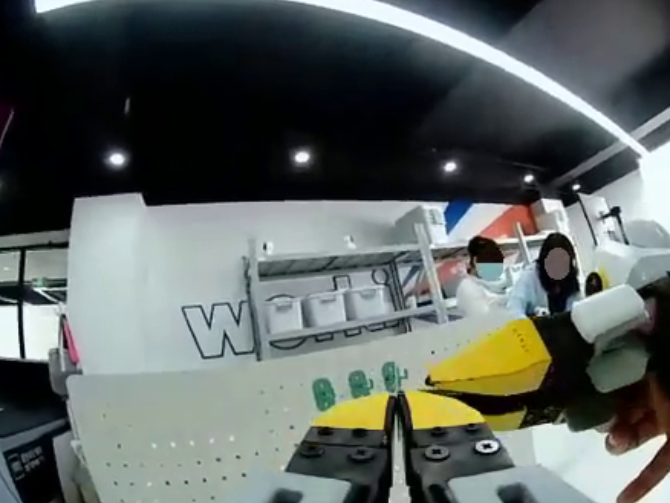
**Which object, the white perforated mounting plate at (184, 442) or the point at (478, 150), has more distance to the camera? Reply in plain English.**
Of the white perforated mounting plate at (184, 442) and the point at (478, 150), the more distant from the viewpoint is the point at (478, 150).

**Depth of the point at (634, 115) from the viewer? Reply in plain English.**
The point at (634, 115) has a depth from the camera of 2.63 m.

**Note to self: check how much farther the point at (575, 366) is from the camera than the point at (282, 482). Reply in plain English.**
The depth gap between the point at (282, 482) and the farther point at (575, 366) is 0.04 m.

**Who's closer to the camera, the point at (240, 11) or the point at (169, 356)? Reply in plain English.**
Of the point at (240, 11) and the point at (169, 356), nearest the camera position is the point at (240, 11).

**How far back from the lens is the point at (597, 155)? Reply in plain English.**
The range from the camera to the point at (597, 155) is 3.72 m.

